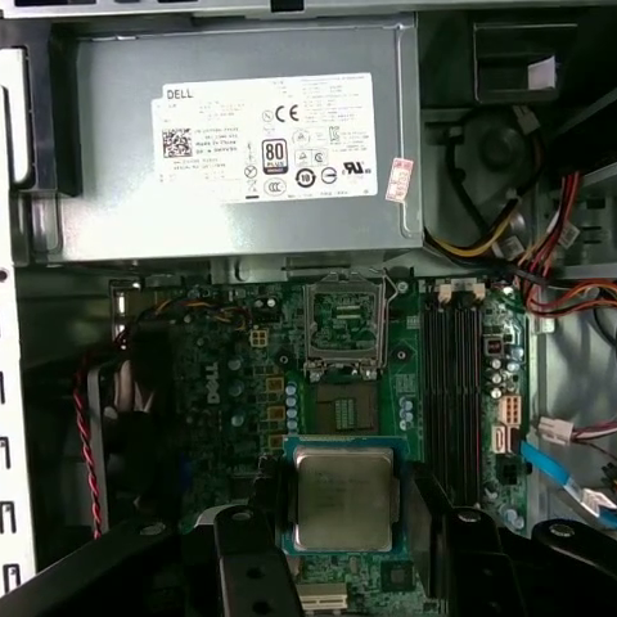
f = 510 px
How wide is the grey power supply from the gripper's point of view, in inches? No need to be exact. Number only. 3
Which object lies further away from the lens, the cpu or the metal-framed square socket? metal-framed square socket
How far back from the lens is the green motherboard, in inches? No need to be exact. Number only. 13
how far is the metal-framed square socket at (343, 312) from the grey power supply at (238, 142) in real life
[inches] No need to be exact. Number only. 6
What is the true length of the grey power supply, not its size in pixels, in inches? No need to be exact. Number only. 5
